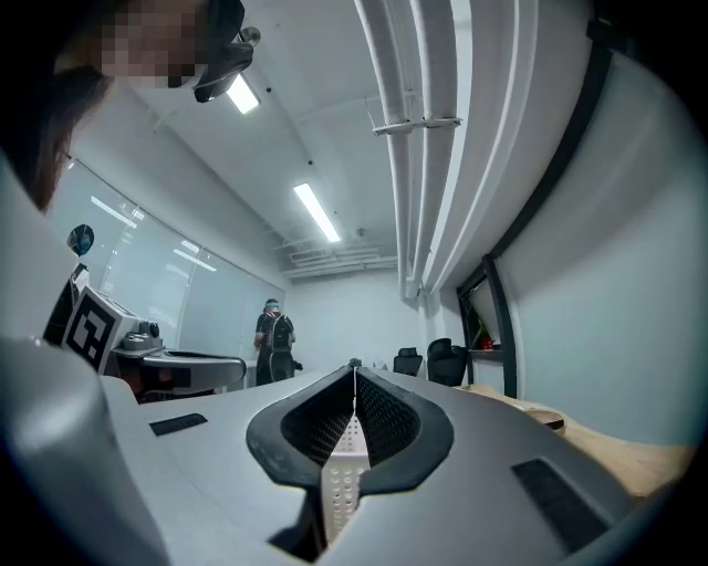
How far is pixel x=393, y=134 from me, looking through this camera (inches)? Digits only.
25.1
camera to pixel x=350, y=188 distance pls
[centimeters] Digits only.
243.4
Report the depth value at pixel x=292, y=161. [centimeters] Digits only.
200.8
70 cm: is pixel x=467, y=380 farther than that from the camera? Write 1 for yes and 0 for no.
1
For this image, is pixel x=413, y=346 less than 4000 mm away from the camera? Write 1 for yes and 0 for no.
1
